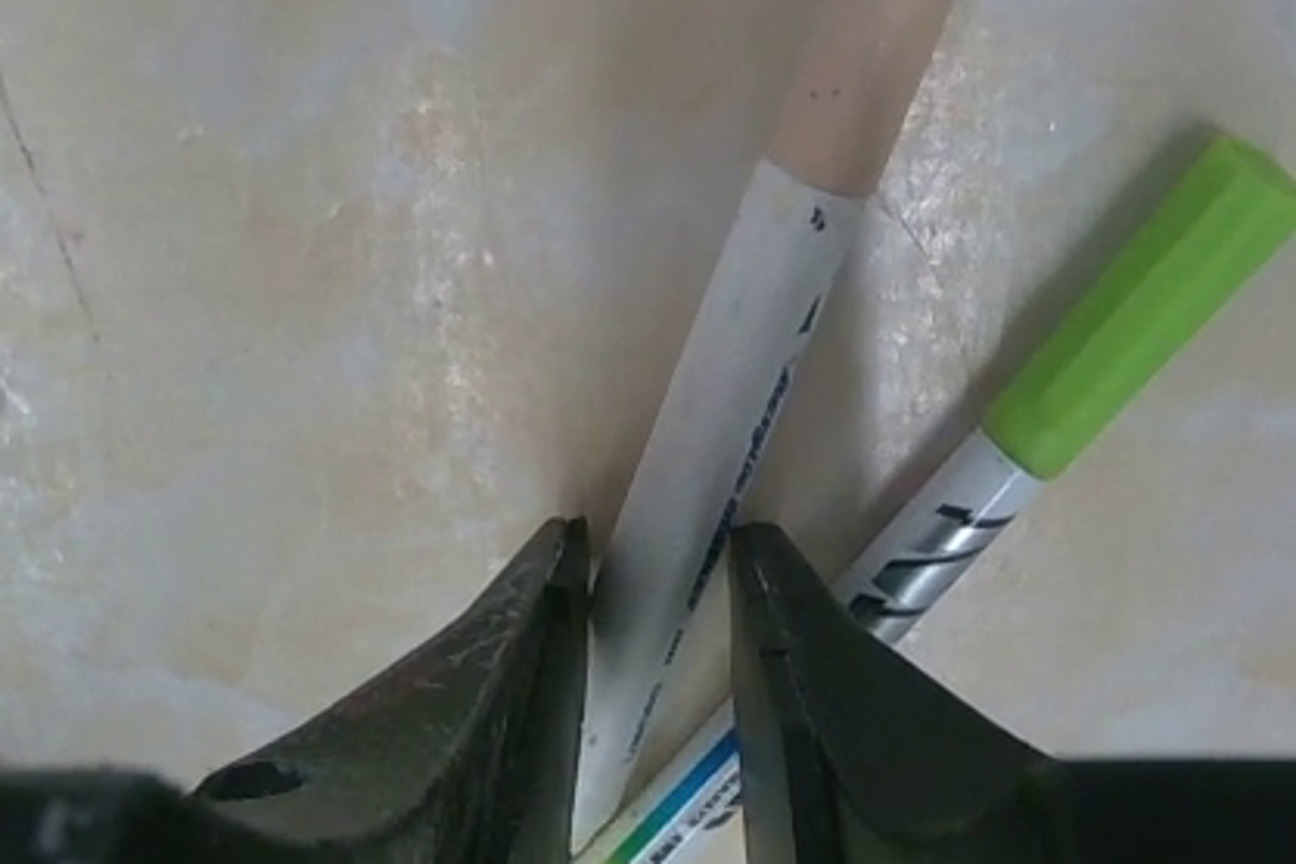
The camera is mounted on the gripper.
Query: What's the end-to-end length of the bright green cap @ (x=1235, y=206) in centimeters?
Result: Approximately 4.1 cm.
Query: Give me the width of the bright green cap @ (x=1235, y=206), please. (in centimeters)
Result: Approximately 1.1 cm.
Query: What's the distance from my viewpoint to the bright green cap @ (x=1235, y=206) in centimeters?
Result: Approximately 12.5 cm.
